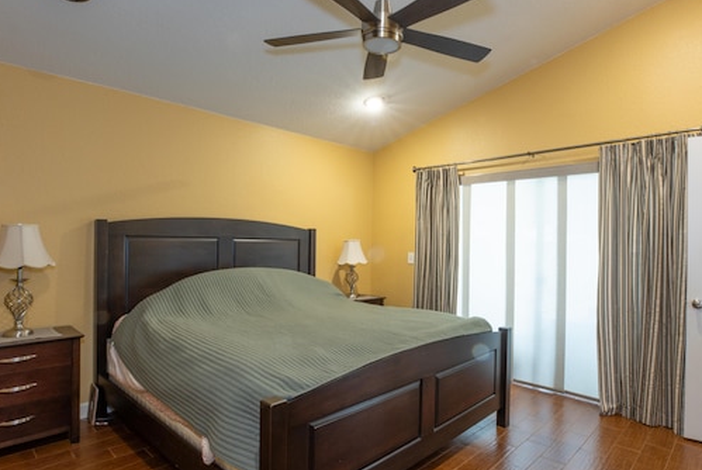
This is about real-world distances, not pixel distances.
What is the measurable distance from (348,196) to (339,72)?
5.54 feet

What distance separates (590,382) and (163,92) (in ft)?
13.7

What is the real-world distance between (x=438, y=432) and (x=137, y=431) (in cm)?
176

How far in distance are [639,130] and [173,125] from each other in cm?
368

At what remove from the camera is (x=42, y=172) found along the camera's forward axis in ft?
9.97

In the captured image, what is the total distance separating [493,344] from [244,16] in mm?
2676

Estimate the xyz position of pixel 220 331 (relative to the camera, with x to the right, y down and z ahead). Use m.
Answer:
(-0.75, 0.56, 2.52)

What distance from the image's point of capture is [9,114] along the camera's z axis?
292cm

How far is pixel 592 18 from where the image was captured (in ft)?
10.6

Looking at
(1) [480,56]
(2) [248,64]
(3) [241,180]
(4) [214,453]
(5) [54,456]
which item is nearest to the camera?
(4) [214,453]

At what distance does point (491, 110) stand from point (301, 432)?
348cm

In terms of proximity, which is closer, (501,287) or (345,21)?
(345,21)

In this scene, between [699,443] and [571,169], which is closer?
[699,443]

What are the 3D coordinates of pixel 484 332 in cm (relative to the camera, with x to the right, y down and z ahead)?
(89, 65, 280)

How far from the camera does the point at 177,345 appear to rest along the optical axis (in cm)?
235

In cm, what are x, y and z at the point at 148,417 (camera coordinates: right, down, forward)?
(-113, 102, 245)

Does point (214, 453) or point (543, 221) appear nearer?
point (214, 453)

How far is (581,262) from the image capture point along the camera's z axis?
3.52m

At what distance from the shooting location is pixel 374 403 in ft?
6.49

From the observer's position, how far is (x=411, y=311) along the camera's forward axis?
3.25 metres

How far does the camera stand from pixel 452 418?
248 centimetres

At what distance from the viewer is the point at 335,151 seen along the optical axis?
483 centimetres

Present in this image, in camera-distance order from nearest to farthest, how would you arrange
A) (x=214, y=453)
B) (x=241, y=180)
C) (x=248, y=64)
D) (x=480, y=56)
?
(x=214, y=453) → (x=480, y=56) → (x=248, y=64) → (x=241, y=180)
